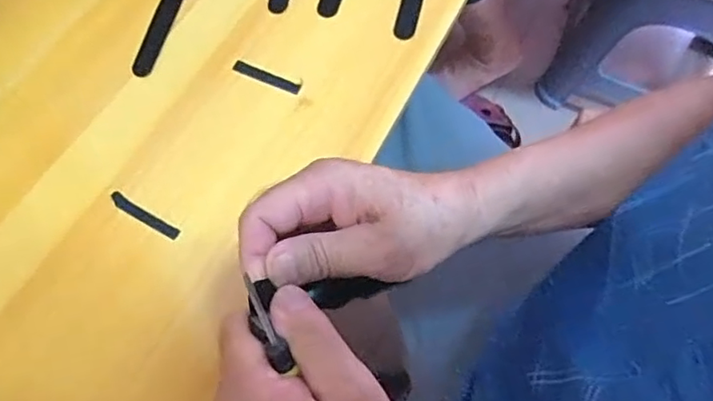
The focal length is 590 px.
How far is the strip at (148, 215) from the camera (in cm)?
43.1
